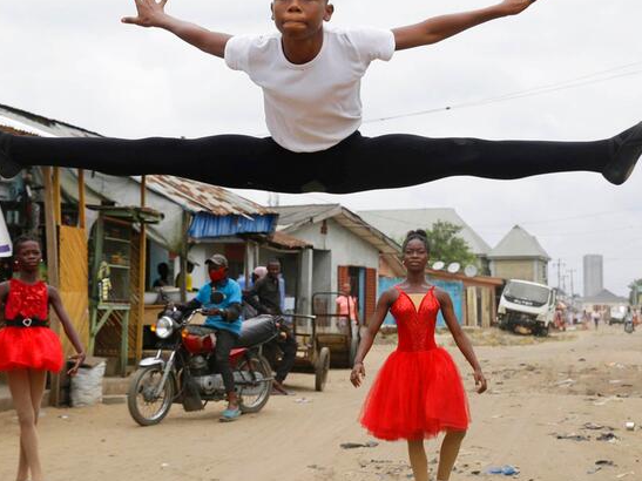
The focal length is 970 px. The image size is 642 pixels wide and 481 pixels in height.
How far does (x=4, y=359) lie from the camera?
6.84m

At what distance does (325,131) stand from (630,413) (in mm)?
10196

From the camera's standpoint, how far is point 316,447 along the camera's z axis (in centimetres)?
941

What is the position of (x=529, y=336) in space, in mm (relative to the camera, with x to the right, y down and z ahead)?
(9597, 4391, 44969)

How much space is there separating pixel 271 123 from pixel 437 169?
0.66 m

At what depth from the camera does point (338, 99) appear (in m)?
3.51

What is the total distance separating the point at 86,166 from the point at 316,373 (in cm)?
1163

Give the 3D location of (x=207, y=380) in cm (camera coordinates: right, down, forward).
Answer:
(-134, 165, 1146)

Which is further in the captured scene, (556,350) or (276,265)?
(556,350)

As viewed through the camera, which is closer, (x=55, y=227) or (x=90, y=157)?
(x=90, y=157)

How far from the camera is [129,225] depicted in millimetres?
15457

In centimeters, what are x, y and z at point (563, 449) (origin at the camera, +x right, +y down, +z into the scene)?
(233, 201, 940)

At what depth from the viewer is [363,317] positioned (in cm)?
3605

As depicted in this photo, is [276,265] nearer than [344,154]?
No

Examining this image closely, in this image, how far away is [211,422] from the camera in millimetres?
11232

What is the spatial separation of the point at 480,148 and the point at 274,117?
784mm

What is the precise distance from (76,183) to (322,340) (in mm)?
5650

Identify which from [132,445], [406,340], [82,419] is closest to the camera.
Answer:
[406,340]

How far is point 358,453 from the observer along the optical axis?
9064mm

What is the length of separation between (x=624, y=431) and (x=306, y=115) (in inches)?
333

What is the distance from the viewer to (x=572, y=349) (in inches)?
1250

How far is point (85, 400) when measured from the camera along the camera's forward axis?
1271 centimetres

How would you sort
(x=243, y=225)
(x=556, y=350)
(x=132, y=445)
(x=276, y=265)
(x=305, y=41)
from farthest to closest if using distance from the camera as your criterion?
1. (x=556, y=350)
2. (x=243, y=225)
3. (x=276, y=265)
4. (x=132, y=445)
5. (x=305, y=41)
